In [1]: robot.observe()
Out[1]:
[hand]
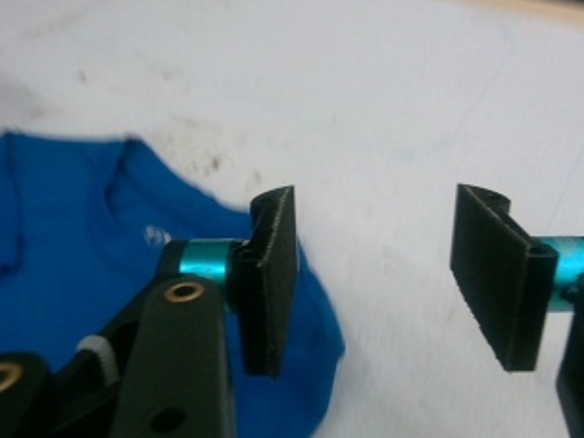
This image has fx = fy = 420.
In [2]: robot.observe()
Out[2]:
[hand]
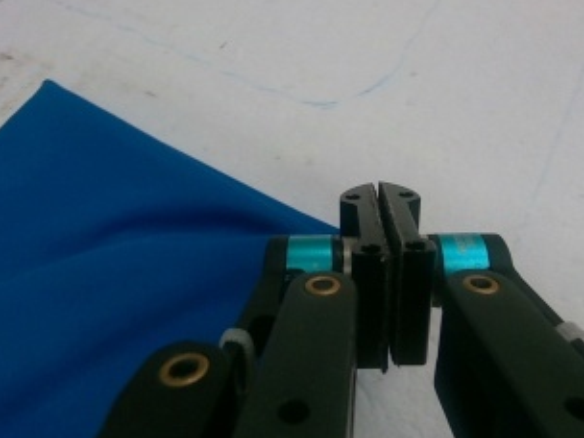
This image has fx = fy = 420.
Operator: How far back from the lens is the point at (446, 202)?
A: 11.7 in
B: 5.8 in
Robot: B: 5.8 in
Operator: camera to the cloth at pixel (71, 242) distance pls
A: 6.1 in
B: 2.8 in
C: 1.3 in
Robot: A: 6.1 in
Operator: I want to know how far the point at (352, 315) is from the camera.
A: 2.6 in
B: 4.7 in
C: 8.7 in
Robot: A: 2.6 in
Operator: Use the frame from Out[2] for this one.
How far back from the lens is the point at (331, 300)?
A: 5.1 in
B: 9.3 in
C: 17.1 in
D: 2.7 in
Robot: D: 2.7 in
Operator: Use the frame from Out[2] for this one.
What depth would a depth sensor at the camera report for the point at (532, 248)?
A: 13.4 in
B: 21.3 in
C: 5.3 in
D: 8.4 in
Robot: C: 5.3 in
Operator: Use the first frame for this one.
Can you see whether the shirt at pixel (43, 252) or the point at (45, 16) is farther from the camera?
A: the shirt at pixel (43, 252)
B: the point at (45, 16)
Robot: B: the point at (45, 16)
